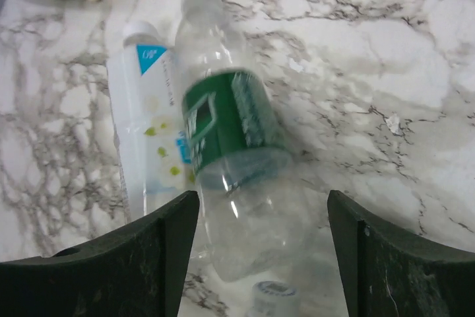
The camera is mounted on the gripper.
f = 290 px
**Question:** Within the camera frame, is the bottle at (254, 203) situated up or down from the label?
[a] down
[b] up
**Answer:** a

**Question:** Would the fingertips stop short of being level with the label if the gripper moved 2 centimetres the way it points?
[a] No
[b] Yes
**Answer:** b

**Question:** Does the hand show up to the right of the label in the frame?
[a] Yes
[b] No
**Answer:** a

